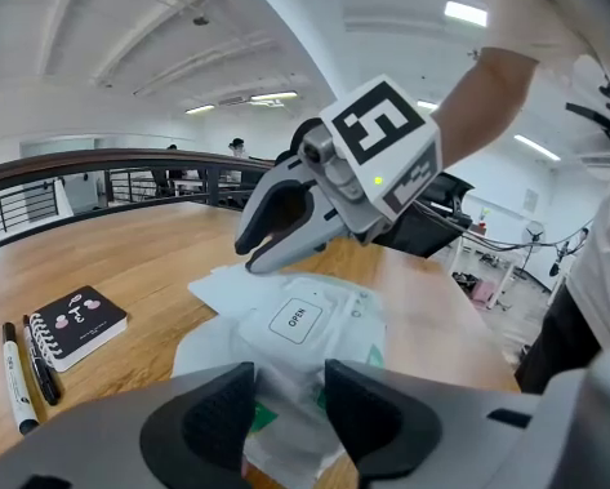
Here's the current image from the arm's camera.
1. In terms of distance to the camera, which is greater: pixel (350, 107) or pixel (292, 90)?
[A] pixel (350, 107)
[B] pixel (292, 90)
B
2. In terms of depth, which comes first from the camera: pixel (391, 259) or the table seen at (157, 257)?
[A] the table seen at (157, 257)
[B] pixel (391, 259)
A
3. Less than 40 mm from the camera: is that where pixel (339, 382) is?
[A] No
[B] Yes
A
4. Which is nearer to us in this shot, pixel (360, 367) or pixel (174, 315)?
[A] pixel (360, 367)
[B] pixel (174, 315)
A
